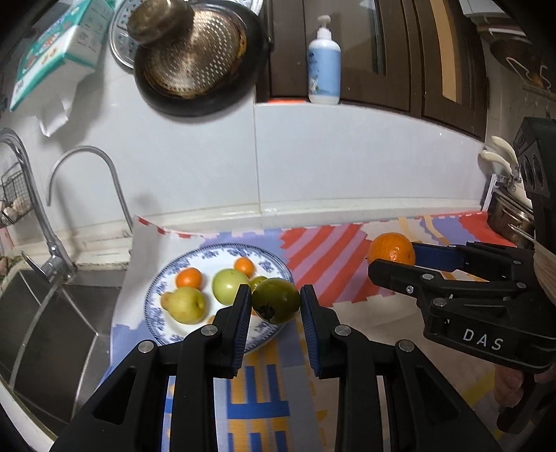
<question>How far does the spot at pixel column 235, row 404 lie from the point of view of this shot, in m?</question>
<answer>0.164 metres</answer>
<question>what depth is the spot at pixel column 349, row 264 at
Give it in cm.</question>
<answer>34.3 centimetres</answer>
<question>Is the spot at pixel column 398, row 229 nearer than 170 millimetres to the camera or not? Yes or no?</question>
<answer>no</answer>
